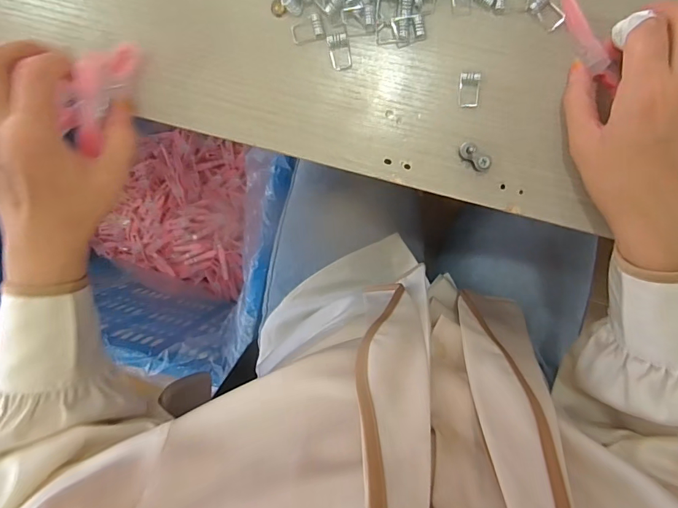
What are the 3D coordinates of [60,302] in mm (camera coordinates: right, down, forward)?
(-197, 34, 314)

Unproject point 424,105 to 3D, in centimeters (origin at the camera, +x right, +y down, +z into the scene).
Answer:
(6.0, -10.4, 29.5)

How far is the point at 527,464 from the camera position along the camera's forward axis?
22.4cm

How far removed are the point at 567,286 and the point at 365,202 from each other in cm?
25.5

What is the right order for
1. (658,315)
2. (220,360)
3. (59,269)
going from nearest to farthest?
(658,315) → (59,269) → (220,360)

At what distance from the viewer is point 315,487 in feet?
0.682

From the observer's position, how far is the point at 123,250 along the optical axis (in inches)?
38.53

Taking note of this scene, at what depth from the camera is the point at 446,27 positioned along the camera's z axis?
0.286 metres

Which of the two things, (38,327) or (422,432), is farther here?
(38,327)

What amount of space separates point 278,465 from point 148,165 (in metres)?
0.869

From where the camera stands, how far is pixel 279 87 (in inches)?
12.14

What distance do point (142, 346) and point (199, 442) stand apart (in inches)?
21.45

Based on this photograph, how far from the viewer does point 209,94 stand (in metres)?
0.314

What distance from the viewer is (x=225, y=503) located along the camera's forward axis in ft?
0.680

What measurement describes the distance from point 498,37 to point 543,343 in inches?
13.39

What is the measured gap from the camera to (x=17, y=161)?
0.279 m

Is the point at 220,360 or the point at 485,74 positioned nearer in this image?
the point at 485,74

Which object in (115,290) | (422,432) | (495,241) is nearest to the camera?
(422,432)

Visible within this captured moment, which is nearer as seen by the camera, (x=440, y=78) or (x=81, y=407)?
(x=440, y=78)

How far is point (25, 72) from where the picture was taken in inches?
10.33

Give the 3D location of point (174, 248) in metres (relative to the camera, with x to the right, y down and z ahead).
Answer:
(-0.369, -0.013, 0.983)

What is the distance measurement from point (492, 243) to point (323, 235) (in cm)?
20.1

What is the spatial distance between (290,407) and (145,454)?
0.084 meters
